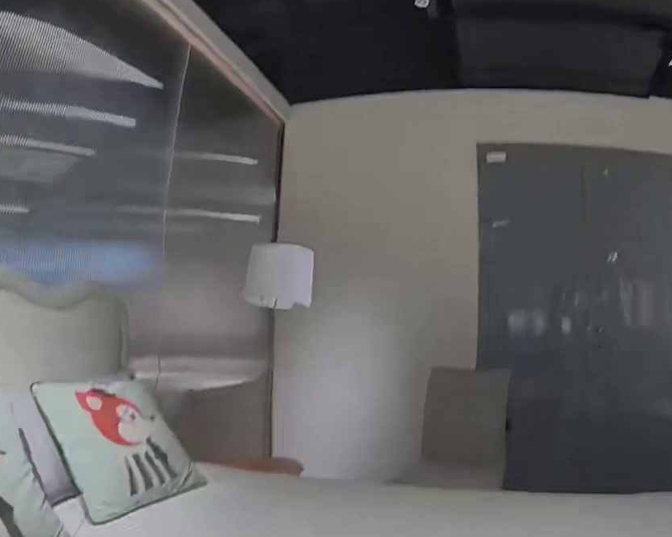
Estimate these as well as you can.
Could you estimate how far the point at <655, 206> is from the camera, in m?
About 2.547m
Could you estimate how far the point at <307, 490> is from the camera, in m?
About 1.191m
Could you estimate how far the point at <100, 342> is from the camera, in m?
About 1.533m
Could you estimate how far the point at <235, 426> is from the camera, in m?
About 2.557m
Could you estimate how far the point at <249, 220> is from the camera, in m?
About 2.913m
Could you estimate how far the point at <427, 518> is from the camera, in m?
About 0.954m
